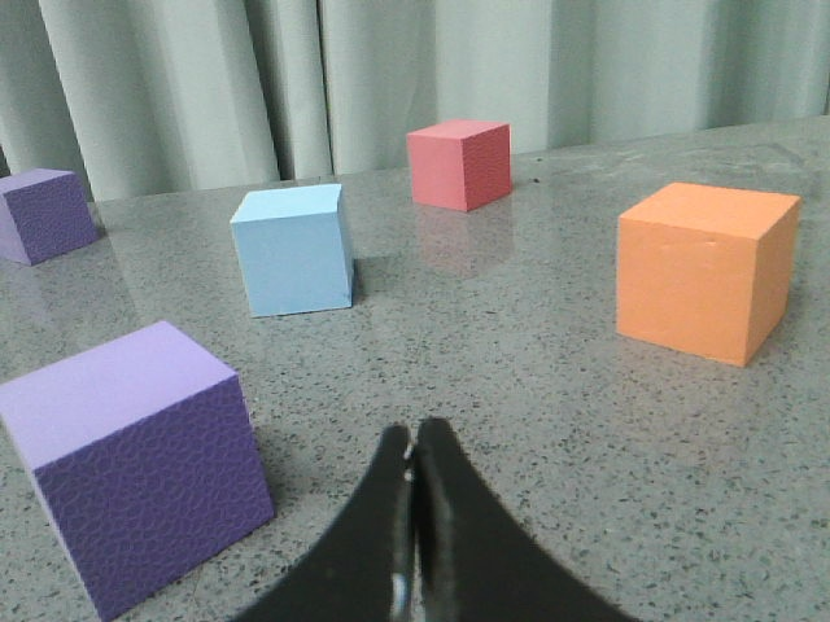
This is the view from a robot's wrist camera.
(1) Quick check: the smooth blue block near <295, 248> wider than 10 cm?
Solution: no
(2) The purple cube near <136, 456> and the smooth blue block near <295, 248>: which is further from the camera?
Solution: the smooth blue block
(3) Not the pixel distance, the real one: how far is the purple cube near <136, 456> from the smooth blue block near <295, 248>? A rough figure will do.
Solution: 0.19 m
